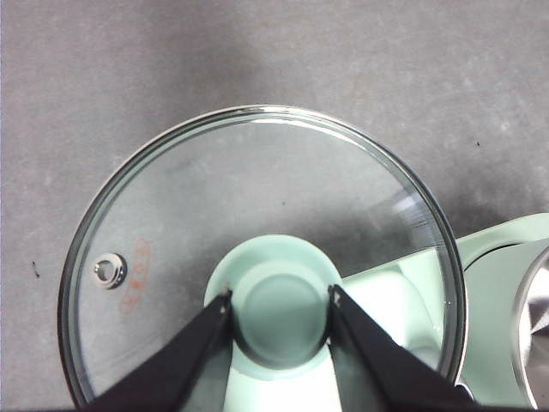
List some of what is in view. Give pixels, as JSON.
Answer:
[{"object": "round glass lid", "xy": [258, 249]}]

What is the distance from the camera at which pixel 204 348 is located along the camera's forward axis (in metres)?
0.087

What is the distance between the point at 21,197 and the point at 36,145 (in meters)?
0.052

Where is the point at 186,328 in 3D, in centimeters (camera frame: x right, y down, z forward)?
(-2.3, 2.9, 9.4)

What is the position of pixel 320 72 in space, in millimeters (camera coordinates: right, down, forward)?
(43, -145, 422)

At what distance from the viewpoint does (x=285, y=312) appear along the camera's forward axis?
107 mm

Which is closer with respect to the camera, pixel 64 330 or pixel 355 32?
pixel 64 330

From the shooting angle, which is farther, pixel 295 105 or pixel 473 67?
pixel 473 67

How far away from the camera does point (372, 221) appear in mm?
393

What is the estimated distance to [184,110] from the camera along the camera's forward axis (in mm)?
396

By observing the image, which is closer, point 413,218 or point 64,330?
point 64,330

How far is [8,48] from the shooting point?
1.280 ft

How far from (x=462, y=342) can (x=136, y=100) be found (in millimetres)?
359

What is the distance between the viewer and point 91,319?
0.156 metres

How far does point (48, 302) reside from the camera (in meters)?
0.347

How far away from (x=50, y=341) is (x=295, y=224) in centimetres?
24.1

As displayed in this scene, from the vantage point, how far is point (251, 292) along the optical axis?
10.8 centimetres

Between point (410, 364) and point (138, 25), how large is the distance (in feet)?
1.429
